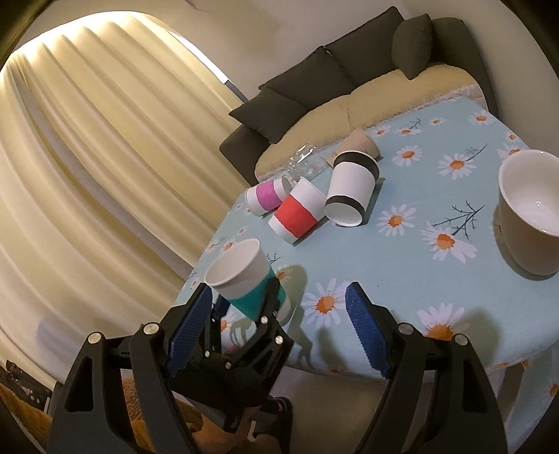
What's the distance to the surface at <154, 143> from the camera position?
(a) 970 millimetres (b) 628 millimetres (c) 407 millimetres
(a)
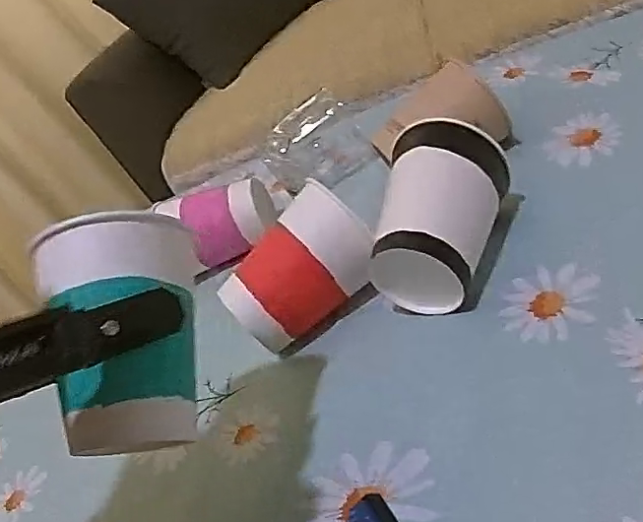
What's the distance to the surface at <358, 250> from the camera position?
(a) 91 millimetres (b) 177 millimetres (c) 674 millimetres (d) 345 millimetres
(d)
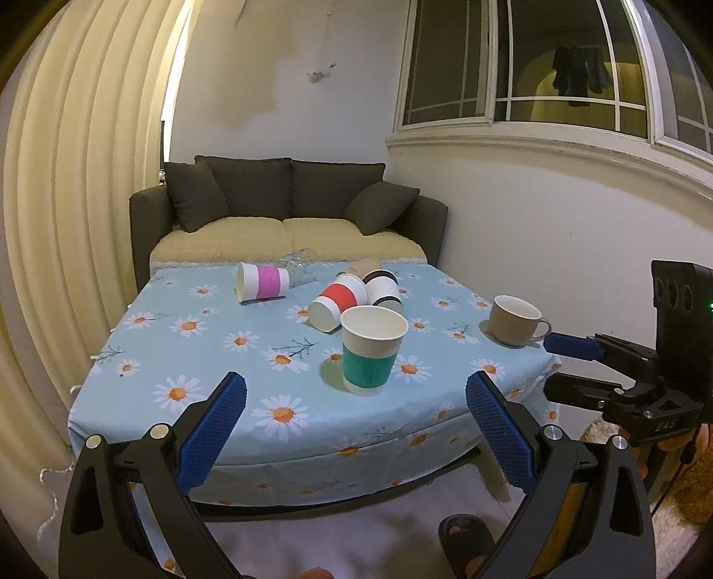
What's the distance to the surface at <294, 105> from the camera position?
(a) 819 millimetres (b) 1286 millimetres (c) 522 millimetres
(b)
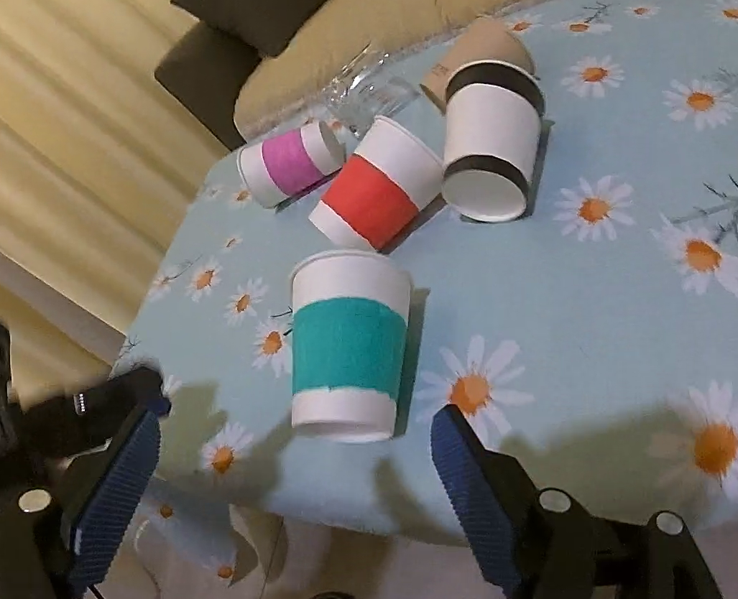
What's the distance to the surface at <552, 39> from the camera position?
(a) 169 millimetres (b) 353 millimetres
(b)
